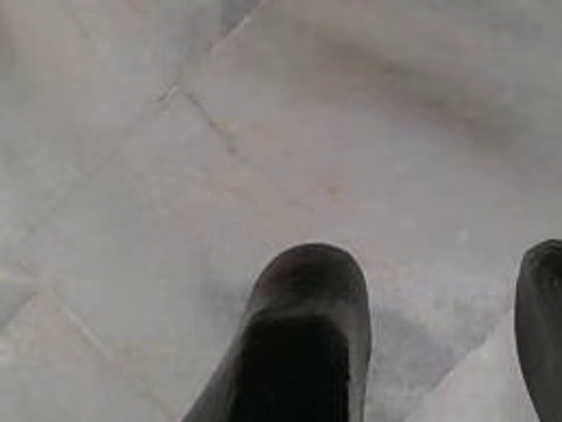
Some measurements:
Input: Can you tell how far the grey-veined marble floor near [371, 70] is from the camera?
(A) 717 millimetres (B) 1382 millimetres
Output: A
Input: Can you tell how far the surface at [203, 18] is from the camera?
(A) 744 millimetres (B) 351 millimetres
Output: A
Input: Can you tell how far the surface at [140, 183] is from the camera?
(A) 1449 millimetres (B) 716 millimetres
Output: B
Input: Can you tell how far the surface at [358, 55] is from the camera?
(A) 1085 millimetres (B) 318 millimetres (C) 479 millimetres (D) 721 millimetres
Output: D
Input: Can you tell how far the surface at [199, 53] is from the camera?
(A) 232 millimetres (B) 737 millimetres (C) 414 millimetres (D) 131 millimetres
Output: B
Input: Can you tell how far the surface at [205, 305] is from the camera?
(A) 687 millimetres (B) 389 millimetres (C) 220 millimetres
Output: A
